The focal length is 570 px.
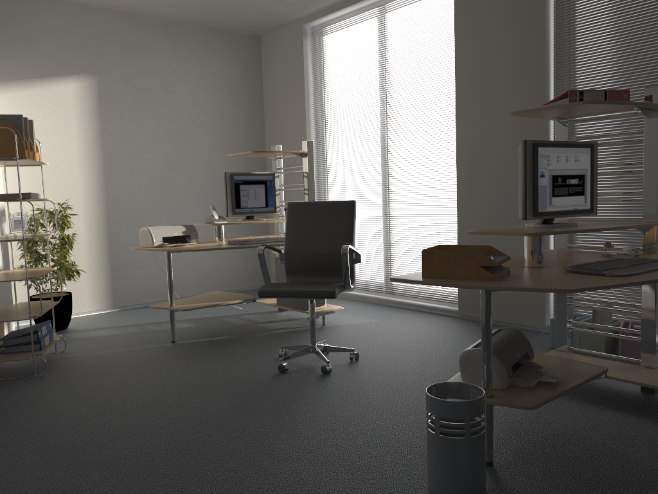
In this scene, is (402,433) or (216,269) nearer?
(402,433)

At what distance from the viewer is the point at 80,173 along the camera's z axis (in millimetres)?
5506

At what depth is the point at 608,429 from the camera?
8.33 feet

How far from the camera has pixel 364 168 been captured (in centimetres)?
590

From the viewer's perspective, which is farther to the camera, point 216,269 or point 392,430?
point 216,269

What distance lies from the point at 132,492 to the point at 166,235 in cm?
255

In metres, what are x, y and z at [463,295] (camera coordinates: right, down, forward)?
(1.15, 0.41, 4.85)

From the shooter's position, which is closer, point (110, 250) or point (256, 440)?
point (256, 440)

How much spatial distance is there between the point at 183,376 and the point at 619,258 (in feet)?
8.25

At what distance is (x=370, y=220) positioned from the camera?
589 centimetres

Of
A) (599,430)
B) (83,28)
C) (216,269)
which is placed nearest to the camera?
(599,430)

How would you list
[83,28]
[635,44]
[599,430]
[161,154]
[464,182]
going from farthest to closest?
[161,154]
[83,28]
[464,182]
[635,44]
[599,430]

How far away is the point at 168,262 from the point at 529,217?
270cm

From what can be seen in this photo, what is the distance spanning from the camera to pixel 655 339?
2917 mm

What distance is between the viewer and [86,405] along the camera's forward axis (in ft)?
10.1

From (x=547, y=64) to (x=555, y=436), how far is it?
110 inches

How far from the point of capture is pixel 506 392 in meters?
2.26

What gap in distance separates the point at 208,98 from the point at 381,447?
16.1 ft

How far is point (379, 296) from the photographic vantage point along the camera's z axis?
574 centimetres

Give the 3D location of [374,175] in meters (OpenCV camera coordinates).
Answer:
(0.45, -0.71, 5.63)

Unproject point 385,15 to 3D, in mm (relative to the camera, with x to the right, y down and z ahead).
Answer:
(526, -2163, 5335)

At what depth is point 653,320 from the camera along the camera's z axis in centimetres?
292

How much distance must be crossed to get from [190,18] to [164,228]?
2.75m
